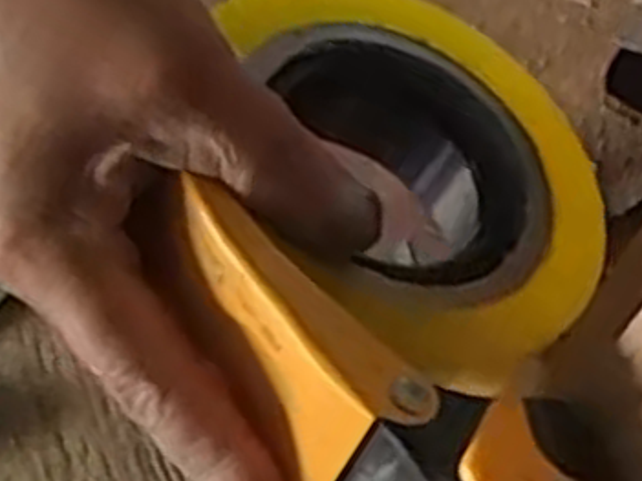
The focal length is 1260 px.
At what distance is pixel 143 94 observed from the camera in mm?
262

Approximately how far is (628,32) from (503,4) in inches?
5.63

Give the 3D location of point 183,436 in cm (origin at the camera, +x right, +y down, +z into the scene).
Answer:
(-2.9, 4.1, 26.7)

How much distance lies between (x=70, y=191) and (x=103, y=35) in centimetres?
3.3

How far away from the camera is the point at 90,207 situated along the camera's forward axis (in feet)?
0.879

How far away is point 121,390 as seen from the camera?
0.271 metres

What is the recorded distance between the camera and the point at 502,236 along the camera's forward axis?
0.321 metres

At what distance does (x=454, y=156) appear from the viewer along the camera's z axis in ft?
1.070

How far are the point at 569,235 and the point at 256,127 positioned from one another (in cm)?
9.5

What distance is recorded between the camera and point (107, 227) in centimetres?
27.1

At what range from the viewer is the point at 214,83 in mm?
261

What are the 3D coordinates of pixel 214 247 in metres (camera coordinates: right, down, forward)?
(-0.022, 0.002, 0.267)

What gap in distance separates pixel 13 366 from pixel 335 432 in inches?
17.39

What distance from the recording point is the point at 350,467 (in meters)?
0.258

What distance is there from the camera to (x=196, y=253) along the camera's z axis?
274 mm

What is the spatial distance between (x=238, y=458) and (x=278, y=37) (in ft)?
0.361

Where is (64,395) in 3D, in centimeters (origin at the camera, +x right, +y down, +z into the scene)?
(-13.2, 8.0, 65.8)
